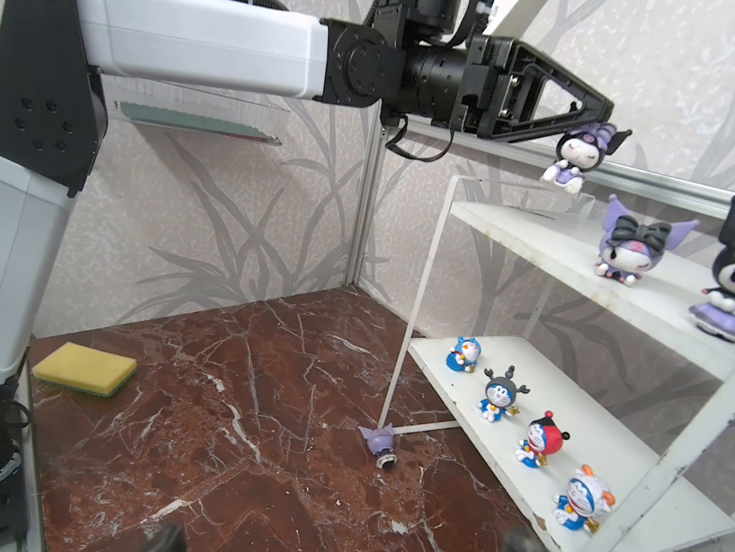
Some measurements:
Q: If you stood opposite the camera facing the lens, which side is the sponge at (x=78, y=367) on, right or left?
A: right
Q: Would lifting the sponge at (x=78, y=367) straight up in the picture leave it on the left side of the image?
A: yes
